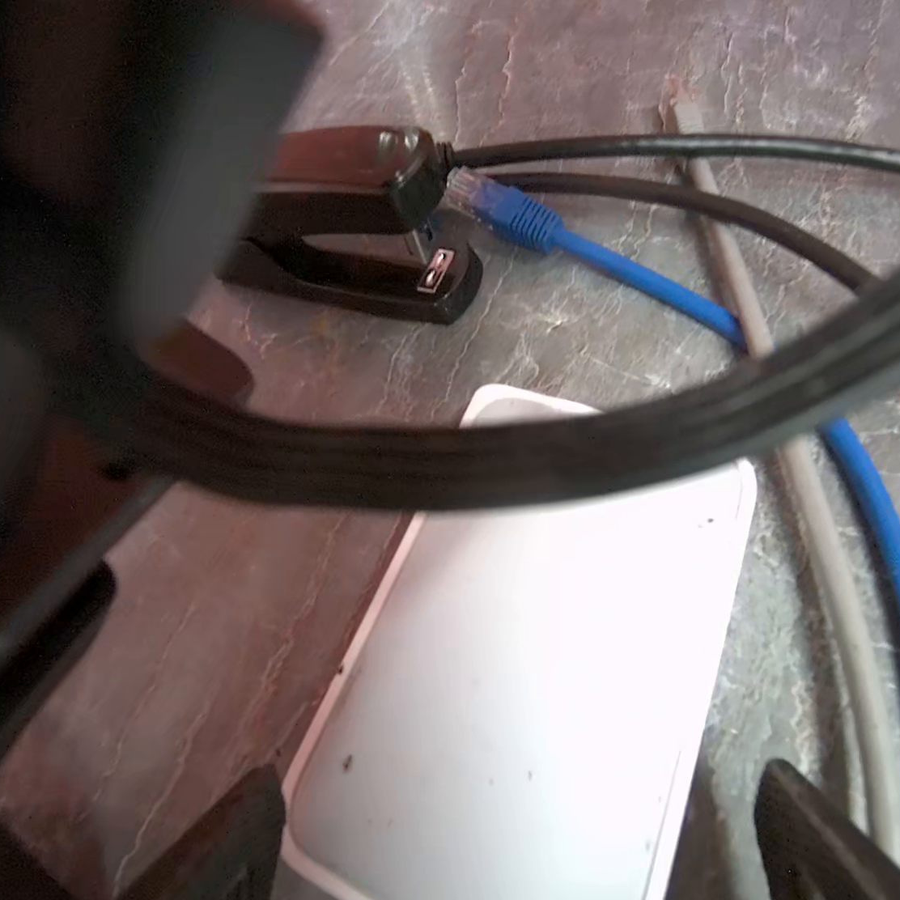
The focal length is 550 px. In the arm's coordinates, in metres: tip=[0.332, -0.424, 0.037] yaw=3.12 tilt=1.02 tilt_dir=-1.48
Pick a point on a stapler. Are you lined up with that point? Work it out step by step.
Stapler: pixel (358, 180)
Spot straight below the gripper: (533, 803)
Error right in the picture ≈ -0.038 m
Error up in the picture ≈ 0.137 m
Picture right, in the arm's axes = (cos(yaw), sin(yaw)) = (cos(3.12), sin(3.12)) = (-1.000, 0.022)
Picture up, in the arm's axes = (-sin(yaw), cos(yaw)) = (-0.022, -1.000)
Move = error right · picture right + error up · picture up = -0.038 · (-1.000, 0.022) + 0.137 · (-0.022, -1.000) = (0.035, -0.138) m
New position = tip + move = (0.332, -0.424) + (0.035, -0.138) = (0.367, -0.562) m
Length of the move = √(0.035² + (-0.138)²) = 0.142 m
Lined up (within 0.02 m)? 0.142 ≥ 0.02, so no
